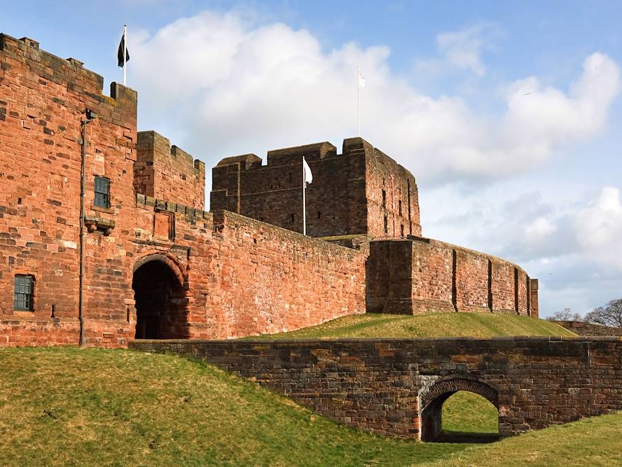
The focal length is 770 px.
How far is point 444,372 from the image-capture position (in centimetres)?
2014

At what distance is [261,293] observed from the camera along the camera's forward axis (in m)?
29.4

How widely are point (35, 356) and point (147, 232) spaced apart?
635cm

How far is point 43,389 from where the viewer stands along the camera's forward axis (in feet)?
55.3

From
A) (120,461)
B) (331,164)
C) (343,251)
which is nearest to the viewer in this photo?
(120,461)

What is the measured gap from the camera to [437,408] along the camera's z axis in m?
21.7

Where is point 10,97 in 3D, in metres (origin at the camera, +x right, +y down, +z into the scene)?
(-7.88, -3.57, 20.36)

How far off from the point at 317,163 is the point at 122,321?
23365 millimetres

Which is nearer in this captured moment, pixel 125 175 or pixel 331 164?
pixel 125 175

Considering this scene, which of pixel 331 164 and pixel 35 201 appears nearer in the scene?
pixel 35 201

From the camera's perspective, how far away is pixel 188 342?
858 inches

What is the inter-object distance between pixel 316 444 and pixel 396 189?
30.6 meters

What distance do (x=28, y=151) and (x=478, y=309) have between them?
2991cm

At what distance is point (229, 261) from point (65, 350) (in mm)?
8582

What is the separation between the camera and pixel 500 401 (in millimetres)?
19742

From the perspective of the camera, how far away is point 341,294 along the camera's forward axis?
35725 millimetres

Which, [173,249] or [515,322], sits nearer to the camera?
[173,249]

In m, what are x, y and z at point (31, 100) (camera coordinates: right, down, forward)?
(-7.52, -3.57, 20.90)

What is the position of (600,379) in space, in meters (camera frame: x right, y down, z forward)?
(7.32, 3.70, 19.29)

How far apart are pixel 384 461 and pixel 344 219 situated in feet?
85.4

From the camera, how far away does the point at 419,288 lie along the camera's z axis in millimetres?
37970

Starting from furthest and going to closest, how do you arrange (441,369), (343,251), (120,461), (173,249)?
(343,251) > (173,249) > (441,369) > (120,461)

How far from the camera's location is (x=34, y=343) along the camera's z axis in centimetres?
2014
